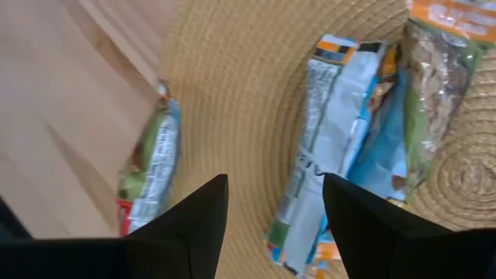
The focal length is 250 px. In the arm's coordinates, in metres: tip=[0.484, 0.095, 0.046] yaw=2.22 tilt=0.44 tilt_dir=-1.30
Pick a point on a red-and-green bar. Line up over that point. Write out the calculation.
Red-and-green bar: pixel (148, 170)
Spot straight below the gripper: (289, 168)
Offset right in the image ≈ -0.087 m
Offset up in the image ≈ -0.011 m
Image right, in the arm's axes = (cos(yaw), sin(yaw)) = (cos(2.22), sin(2.22)) = (-0.605, 0.797)
Image up, in the arm's axes = (-sin(yaw), cos(yaw)) = (-0.797, -0.605)
Move = offset right * image right + offset up * image up = -0.087 * (-0.605, 0.797) + (-0.011) * (-0.797, -0.605) = (0.061, -0.063) m
New position = tip + move = (0.484, 0.095) + (0.061, -0.063) = (0.545, 0.032) m
Length of the move = sqrt(0.061^2 + (-0.063)^2) = 0.088 m
Already lined up (within 0.02 m)? 0.088 >= 0.02, so no
